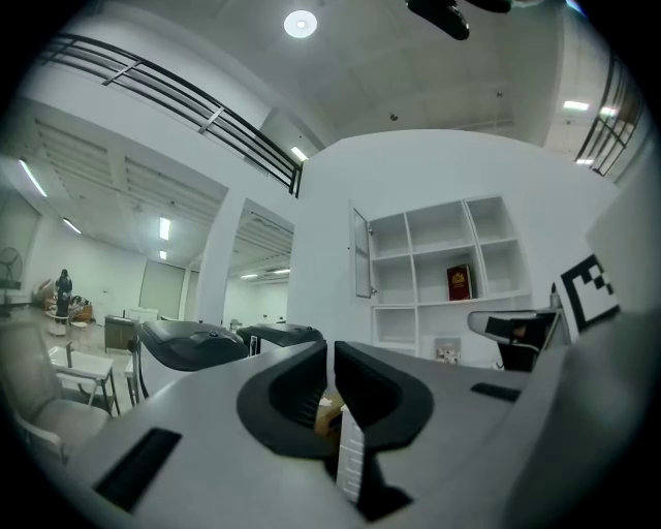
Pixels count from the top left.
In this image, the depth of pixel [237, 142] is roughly 171 centimeters.
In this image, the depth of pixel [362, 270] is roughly 93 centimeters.
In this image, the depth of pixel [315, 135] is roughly 313 centimeters.
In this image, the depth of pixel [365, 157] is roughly 173 centimeters.
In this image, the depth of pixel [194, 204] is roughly 188 centimeters.
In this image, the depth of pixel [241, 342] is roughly 69 centimeters.
